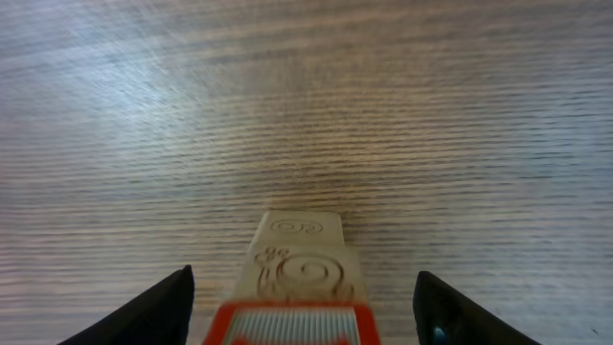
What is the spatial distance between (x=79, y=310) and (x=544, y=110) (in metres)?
0.21

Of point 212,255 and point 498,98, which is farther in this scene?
point 212,255

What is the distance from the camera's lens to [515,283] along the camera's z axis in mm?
126

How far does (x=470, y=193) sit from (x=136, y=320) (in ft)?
0.38

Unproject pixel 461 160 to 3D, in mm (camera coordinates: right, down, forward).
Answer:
(59, -4, 115)

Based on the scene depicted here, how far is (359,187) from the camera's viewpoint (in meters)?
0.12

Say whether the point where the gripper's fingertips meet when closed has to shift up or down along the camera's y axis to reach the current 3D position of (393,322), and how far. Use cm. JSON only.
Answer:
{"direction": "down", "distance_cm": 3.0}

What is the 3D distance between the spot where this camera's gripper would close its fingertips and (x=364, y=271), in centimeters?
4.2

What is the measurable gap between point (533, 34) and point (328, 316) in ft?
0.38

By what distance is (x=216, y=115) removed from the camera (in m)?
0.12

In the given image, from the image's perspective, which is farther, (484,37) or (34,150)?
(34,150)

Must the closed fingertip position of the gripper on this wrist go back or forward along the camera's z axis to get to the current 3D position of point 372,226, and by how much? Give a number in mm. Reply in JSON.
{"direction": "forward", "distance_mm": 29}

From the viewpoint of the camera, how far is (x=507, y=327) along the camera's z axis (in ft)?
0.20

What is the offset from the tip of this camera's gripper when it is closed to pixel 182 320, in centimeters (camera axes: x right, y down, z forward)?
(-3.4, 0.7, -0.8)

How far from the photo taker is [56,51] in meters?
0.12

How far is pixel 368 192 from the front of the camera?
12.0cm

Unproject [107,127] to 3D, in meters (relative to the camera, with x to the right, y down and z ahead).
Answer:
(-0.077, -0.017, 0.122)

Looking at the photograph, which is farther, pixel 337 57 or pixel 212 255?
pixel 212 255

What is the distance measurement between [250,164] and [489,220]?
0.10 metres

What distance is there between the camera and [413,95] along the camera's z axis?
111 millimetres

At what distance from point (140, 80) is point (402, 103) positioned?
98mm

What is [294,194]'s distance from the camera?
0.12m

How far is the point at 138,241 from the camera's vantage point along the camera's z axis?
5.22 inches

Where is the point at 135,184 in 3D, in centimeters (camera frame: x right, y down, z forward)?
(-6.9, 0.5, 12.7)

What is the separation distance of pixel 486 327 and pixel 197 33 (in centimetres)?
12.2
